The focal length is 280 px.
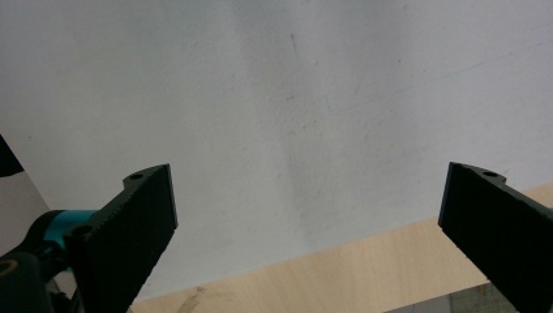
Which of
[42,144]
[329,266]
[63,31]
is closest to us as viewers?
[63,31]

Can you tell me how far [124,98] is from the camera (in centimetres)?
21.4

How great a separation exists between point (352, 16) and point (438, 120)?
109 millimetres

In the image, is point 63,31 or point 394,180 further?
point 394,180

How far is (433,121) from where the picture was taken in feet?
0.75

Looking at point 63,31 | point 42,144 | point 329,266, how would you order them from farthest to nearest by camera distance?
1. point 329,266
2. point 42,144
3. point 63,31

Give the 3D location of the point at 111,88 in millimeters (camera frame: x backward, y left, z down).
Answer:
(-211, 123, -51)

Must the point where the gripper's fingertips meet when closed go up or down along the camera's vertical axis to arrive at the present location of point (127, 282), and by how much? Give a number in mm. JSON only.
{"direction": "down", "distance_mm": 25}

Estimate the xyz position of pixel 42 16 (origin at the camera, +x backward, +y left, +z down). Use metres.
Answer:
(-0.196, 0.162, -0.097)

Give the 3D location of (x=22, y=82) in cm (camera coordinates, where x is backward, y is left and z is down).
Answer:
(-20.8, 18.7, -5.4)

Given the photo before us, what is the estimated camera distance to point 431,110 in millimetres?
226

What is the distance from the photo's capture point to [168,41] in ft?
0.67

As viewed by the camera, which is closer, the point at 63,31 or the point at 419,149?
the point at 63,31

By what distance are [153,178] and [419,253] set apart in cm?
29.7

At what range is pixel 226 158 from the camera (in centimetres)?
23.1

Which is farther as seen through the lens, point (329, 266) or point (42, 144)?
point (329, 266)

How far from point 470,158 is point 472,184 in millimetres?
190

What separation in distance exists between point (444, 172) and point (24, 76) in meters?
0.34

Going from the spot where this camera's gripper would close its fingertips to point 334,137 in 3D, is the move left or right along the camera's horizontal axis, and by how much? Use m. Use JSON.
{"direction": "right", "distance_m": 0.038}

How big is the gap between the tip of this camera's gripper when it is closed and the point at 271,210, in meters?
0.14

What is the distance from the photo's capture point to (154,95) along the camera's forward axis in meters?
0.21

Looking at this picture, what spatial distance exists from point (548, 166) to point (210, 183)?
0.29 m

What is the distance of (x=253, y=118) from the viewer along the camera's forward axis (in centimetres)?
22.2

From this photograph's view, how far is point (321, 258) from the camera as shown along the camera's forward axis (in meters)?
0.29

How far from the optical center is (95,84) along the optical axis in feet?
0.69

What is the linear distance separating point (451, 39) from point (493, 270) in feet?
0.63

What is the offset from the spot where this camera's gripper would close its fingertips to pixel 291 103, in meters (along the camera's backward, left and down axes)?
(-0.108, -0.003, -0.047)
